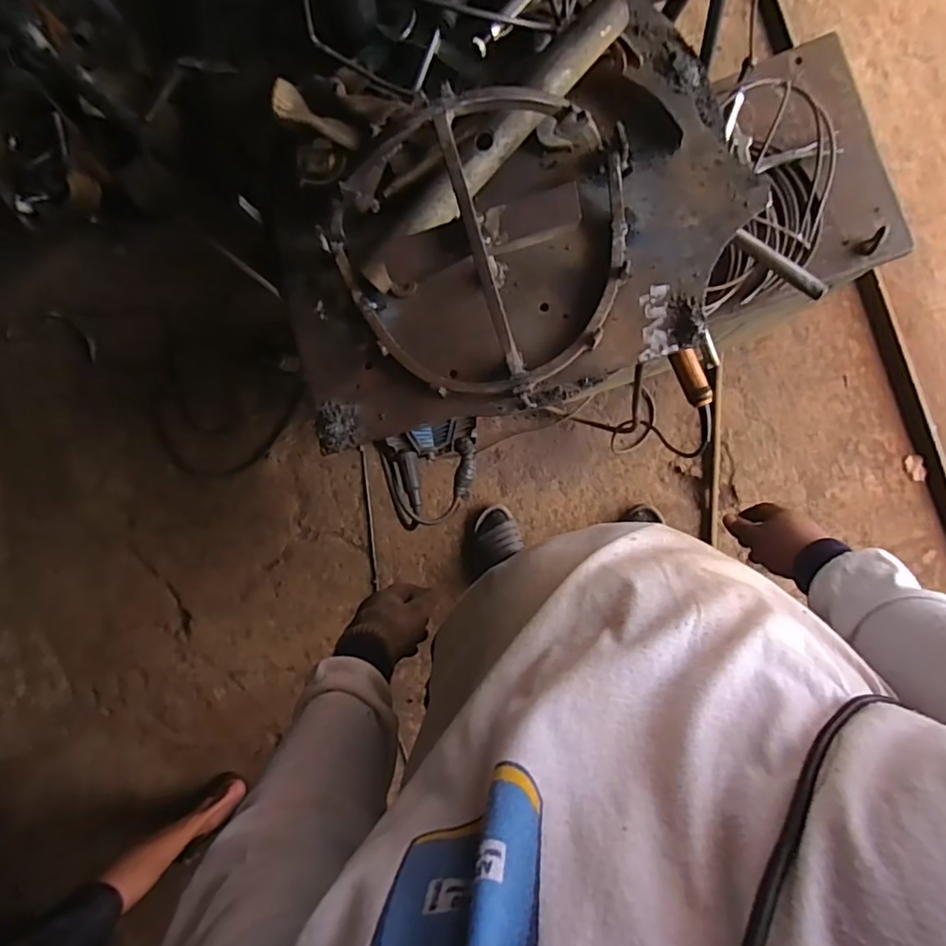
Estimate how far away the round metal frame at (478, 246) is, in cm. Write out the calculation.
Edges: (526, 87), (526, 406)
Actual span: about 24.7 cm
Span in pixels = 406 - 87 = 319 px
Focal length: about 540 px
Distance = focal length * actual span / span in pixels = 540 * 24.7 / 319 = 41.8 cm
